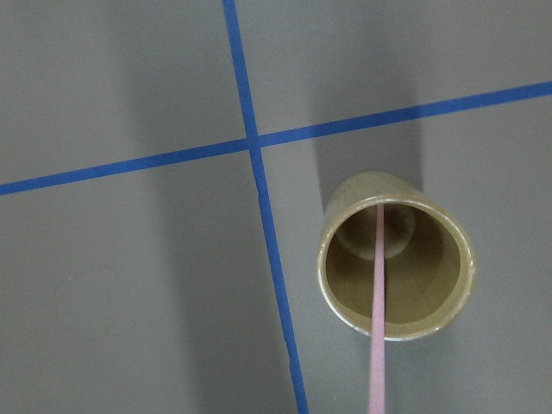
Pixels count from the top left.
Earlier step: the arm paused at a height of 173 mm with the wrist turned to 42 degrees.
(1) How long would a straight line from the spot at pixel 478,81 to the tan cup at pixel 396,254 be, in mm? Just the number.
Solution: 147
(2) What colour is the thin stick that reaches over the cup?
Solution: The thin stick is pink.
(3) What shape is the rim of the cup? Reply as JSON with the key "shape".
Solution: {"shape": "round"}
(4) The spot at pixel 522,25 and the spot at pixel 271,298: distance, in mm? Just the number.
Solution: 294
(5) How far does the camera sit from the spot at pixel 429,78, in mm? Just the number.
Solution: 308
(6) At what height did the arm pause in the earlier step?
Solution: 173 mm
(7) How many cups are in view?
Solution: There is one cup in view.
